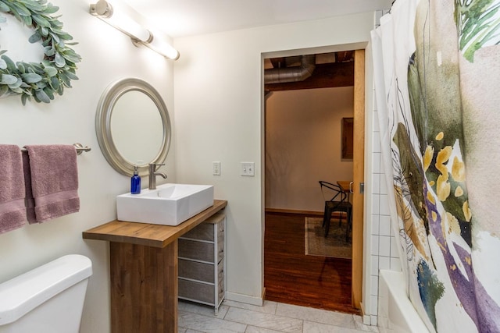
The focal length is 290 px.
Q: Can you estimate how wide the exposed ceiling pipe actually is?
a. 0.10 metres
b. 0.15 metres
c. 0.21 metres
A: c
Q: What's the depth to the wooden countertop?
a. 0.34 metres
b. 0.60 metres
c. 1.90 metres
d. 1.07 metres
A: c
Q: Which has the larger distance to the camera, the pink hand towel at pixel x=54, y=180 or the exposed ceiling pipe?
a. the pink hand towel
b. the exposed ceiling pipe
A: b
